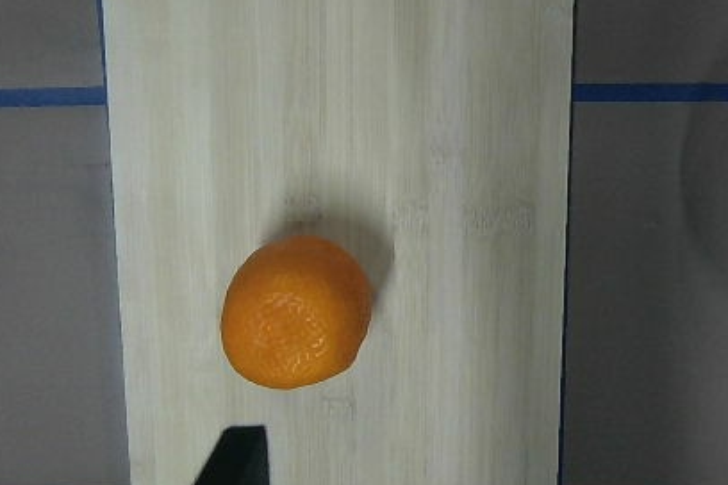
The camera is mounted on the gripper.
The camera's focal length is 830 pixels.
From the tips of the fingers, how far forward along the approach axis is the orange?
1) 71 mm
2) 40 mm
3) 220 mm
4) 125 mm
3)
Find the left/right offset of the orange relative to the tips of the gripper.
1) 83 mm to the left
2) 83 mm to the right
1)
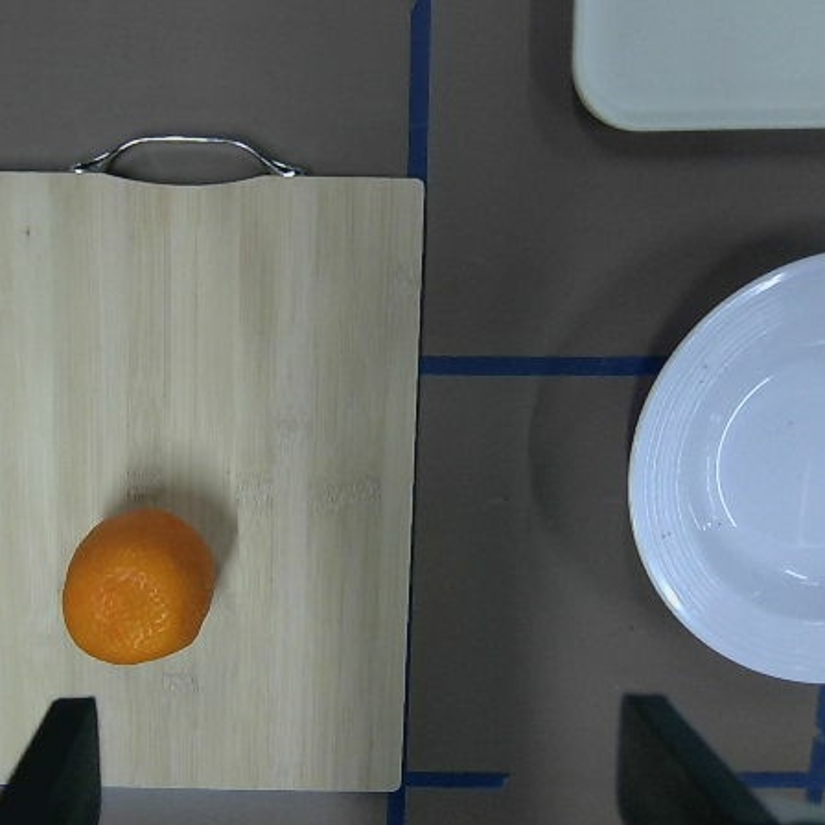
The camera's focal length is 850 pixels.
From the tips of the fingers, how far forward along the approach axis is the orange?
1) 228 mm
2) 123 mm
1)
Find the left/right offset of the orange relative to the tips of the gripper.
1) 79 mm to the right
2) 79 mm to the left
2)
